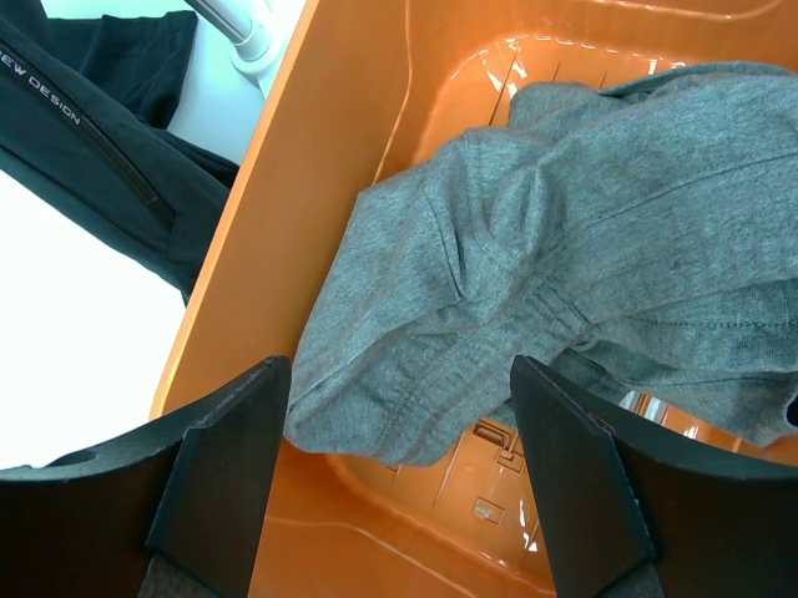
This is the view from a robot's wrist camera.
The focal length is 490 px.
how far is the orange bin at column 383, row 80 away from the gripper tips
approx. 216 millimetres
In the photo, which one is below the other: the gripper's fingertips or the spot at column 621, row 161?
the gripper's fingertips
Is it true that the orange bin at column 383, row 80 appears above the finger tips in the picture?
yes
